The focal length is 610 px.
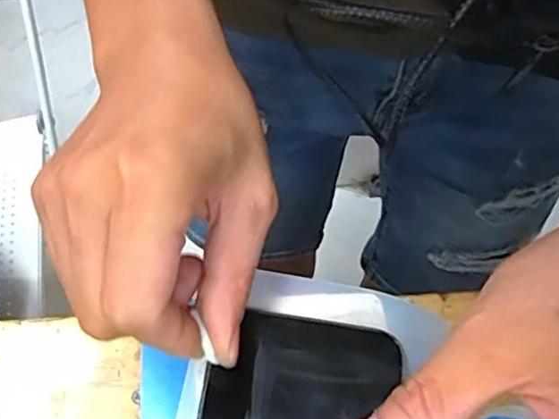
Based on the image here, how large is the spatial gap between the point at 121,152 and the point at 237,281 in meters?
0.068

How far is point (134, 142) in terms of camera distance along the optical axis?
0.201 m

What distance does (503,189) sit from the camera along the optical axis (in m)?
0.606

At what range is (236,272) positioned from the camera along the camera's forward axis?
0.762 feet

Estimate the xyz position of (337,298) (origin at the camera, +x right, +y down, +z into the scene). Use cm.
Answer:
(2.4, 3.8, 26.9)

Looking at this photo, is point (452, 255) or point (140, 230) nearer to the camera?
point (140, 230)

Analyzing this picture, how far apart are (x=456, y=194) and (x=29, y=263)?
490 millimetres

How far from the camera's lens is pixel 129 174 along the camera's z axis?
0.630 feet

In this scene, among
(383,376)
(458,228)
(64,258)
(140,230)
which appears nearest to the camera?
(140,230)

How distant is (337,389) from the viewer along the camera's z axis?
24.0 centimetres

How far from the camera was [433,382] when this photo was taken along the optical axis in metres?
0.219

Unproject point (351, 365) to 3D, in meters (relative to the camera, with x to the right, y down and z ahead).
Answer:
(0.028, 0.062, 0.248)

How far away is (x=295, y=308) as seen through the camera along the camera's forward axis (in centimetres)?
26.2

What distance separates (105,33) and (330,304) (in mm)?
151

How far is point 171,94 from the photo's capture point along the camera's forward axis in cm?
22.2

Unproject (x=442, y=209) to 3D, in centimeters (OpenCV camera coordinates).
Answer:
(15.3, 0.1, 63.2)

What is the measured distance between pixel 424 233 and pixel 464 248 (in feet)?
0.133

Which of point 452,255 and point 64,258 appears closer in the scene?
point 64,258

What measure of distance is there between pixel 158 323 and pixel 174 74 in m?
0.094

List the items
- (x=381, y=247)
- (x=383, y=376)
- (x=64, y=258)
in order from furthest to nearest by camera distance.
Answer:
(x=381, y=247), (x=383, y=376), (x=64, y=258)

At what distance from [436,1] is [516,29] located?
92mm

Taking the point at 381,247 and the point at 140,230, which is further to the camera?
the point at 381,247

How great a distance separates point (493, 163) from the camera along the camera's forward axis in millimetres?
579
